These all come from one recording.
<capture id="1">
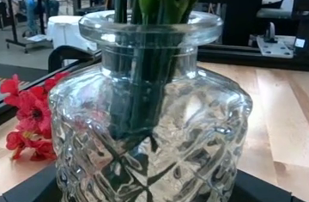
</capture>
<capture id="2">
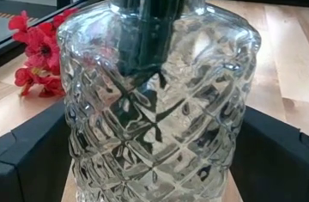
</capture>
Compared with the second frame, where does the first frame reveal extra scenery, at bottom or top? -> top
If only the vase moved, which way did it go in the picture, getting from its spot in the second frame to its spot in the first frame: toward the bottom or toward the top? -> toward the bottom
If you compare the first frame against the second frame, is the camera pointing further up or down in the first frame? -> up
